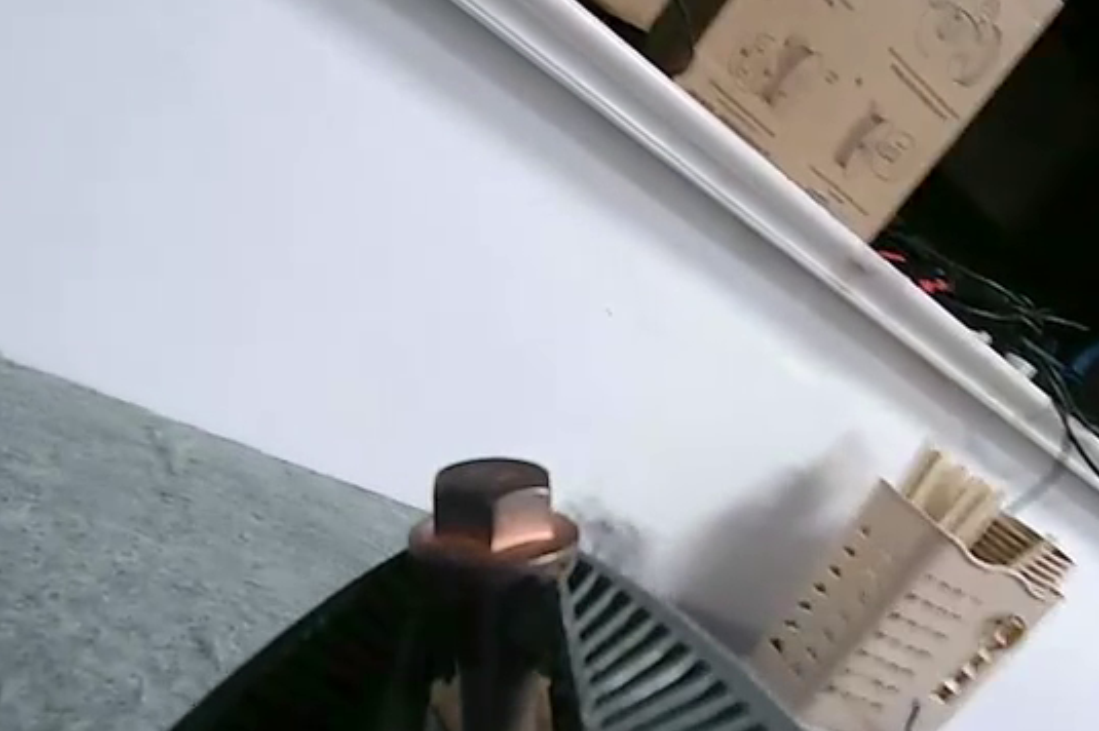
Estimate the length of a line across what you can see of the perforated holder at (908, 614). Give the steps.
Real span ≈ 14.6 cm
Edges: (825, 557), (987, 677)
Span in the image = √((987 − 825)² + (677 − 557)²) = 202 px
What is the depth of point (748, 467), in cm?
63.1
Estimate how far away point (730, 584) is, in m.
0.680
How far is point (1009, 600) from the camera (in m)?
0.622
